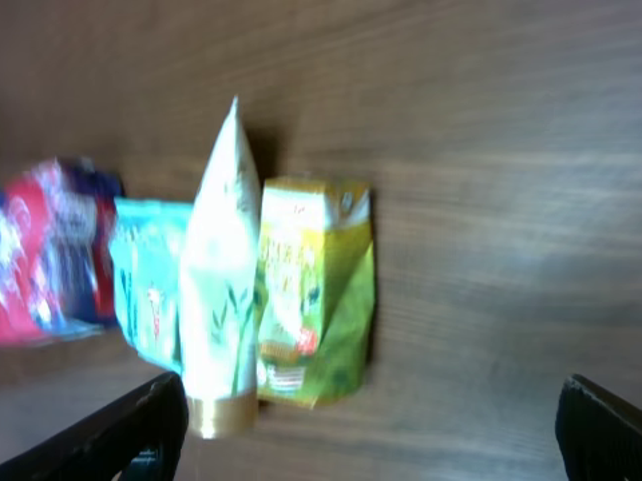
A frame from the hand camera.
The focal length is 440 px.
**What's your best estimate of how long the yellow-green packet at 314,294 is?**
4.8 inches.

